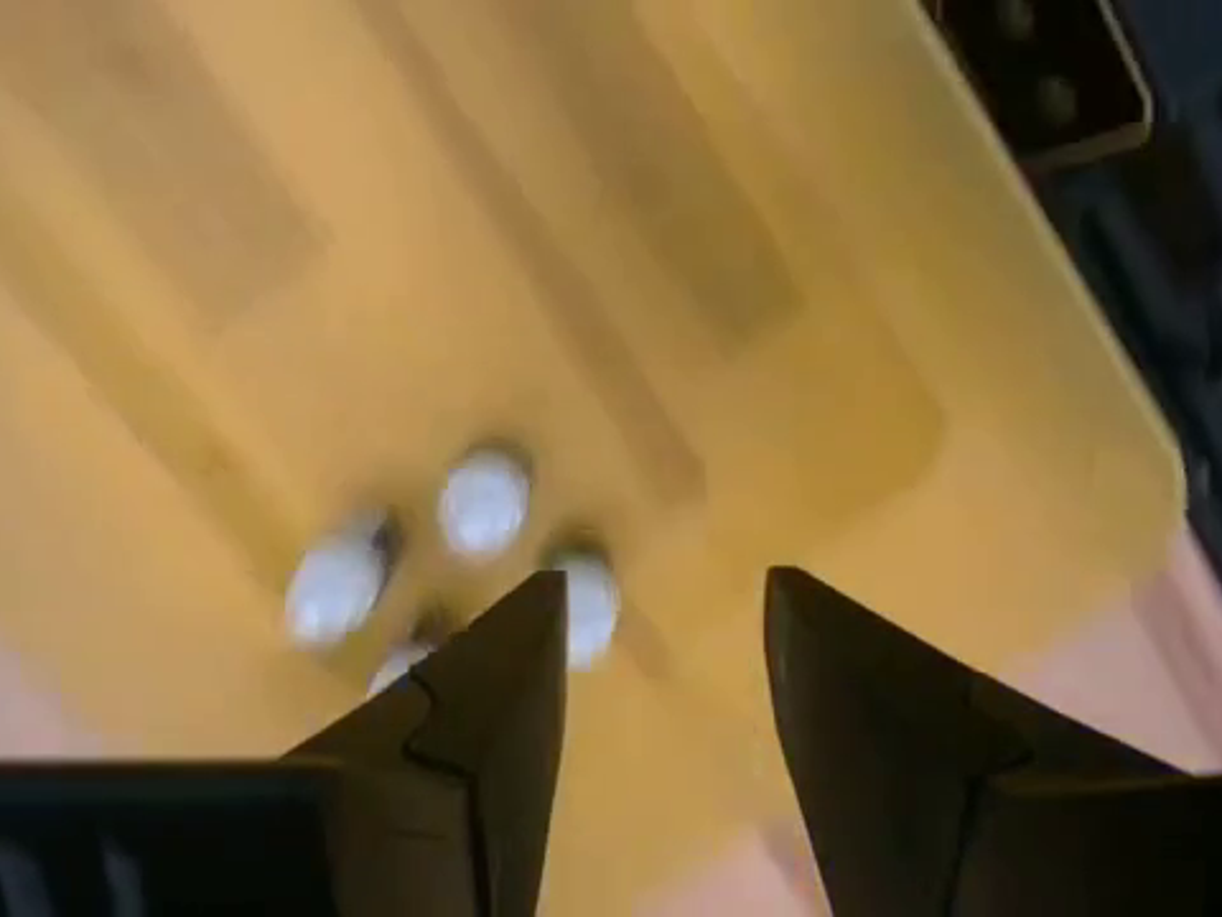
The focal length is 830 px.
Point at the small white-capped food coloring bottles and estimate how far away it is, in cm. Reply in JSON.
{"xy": [484, 505], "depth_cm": 16.4}
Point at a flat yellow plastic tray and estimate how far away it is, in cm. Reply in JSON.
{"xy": [846, 306], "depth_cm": 19.8}
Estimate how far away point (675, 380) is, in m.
0.200
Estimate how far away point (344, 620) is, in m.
0.171
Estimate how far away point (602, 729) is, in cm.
21.9
